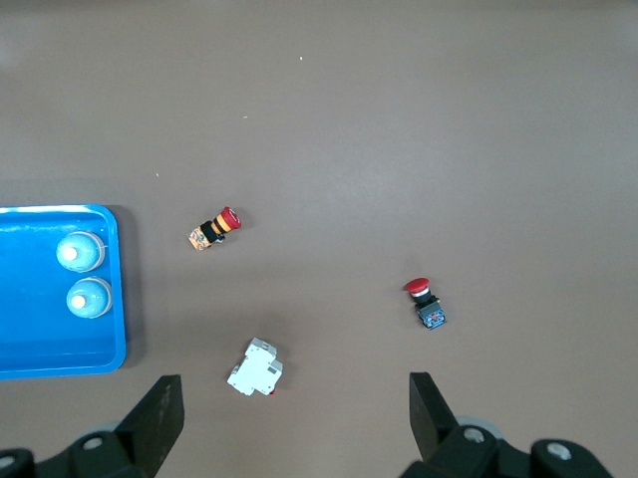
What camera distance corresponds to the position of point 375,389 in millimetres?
647

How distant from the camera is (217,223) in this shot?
1.941 ft

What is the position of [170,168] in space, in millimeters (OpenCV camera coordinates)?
(-238, -114, 610)

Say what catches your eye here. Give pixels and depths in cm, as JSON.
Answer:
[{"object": "white breaker", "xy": [255, 366], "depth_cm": 59.8}]

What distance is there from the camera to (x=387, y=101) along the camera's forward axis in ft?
2.029

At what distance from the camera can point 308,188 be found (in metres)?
0.622

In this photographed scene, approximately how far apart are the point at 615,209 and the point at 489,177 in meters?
0.225

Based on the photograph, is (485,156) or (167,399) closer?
(167,399)

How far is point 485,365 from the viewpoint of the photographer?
2.139 feet

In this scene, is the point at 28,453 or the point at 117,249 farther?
the point at 117,249

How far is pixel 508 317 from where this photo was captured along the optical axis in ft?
2.128

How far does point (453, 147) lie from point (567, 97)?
0.210 metres

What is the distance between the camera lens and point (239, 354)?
633 millimetres

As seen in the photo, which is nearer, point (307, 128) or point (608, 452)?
point (307, 128)

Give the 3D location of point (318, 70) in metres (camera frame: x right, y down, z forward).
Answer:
(-0.004, -0.271, 0.611)

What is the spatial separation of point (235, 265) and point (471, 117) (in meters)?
0.452

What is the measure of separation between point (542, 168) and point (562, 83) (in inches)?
5.64

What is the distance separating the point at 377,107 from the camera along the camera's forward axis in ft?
2.029
